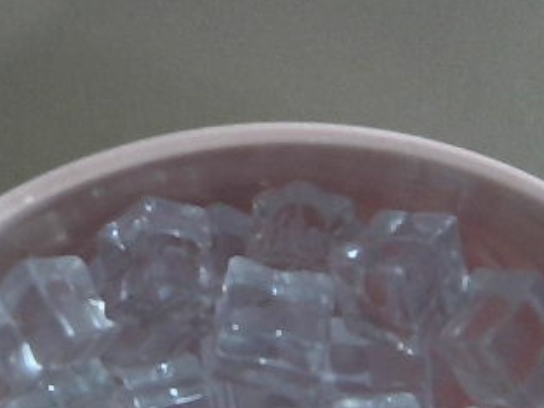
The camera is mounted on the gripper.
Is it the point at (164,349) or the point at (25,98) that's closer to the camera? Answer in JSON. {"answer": "point at (164,349)"}
